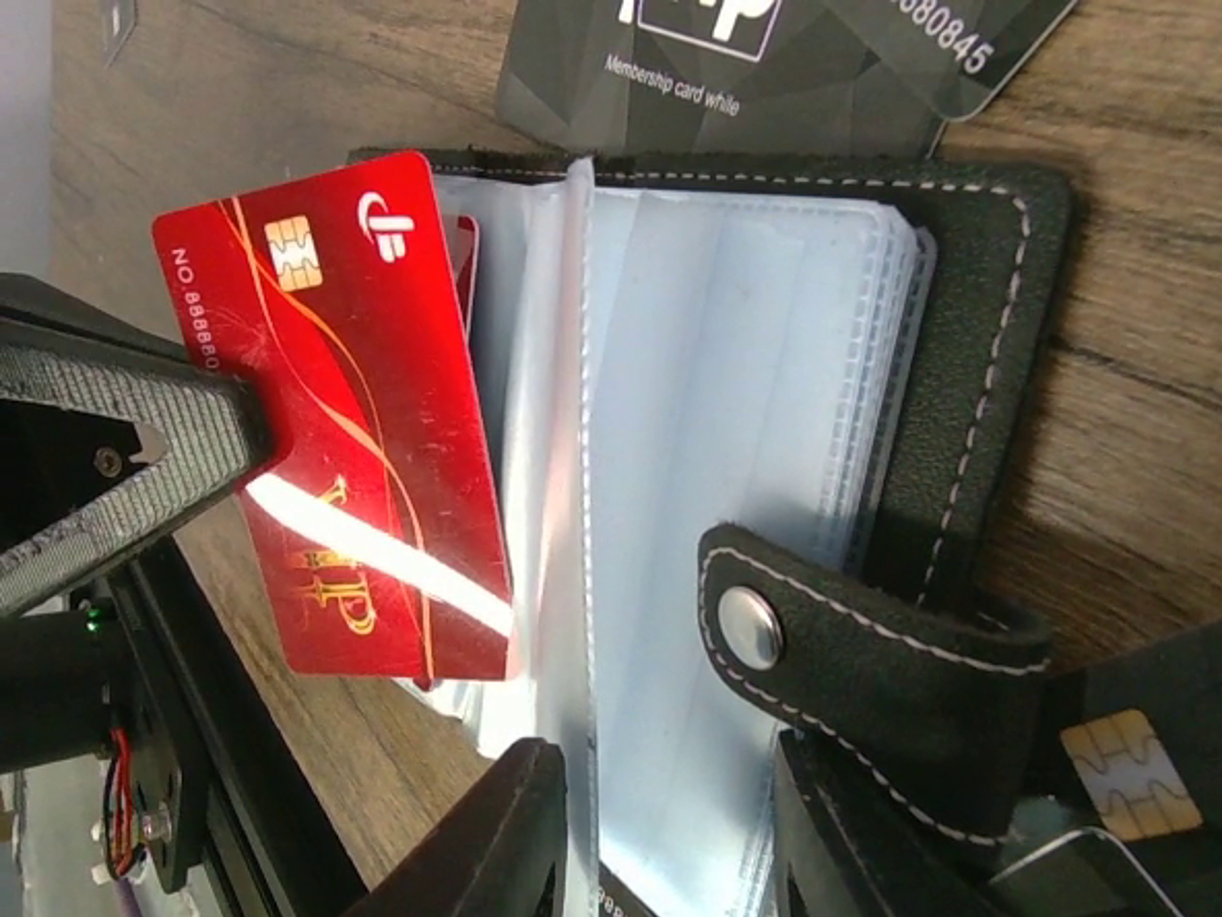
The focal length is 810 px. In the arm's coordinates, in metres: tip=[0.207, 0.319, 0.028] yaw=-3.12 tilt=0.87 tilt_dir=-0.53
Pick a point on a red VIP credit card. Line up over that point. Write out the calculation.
Red VIP credit card: at (310, 283)
Spot straight below the gripper: (724, 765)
Offset right in the picture ≈ -0.067 m
Offset up in the picture ≈ 0.068 m
Picture right, in the arm's axes = (cos(yaw), sin(yaw)) = (cos(-3.12), sin(-3.12)) = (-1.000, -0.022)
Picture up, in the arm's axes = (-sin(yaw), cos(yaw)) = (0.022, -1.000)
Move = offset right × picture right + offset up × picture up = -0.067 × (-1.000, -0.022) + 0.068 × (0.022, -1.000) = (0.068, -0.067) m
Goal = tip + move = (0.207, 0.319) + (0.068, -0.067) = (0.275, 0.252) m
Distance to move = √(0.068² + (-0.067)²) = 0.095 m
Lined up before the move (within 0.02 m)? 0.095 ≥ 0.02, so no
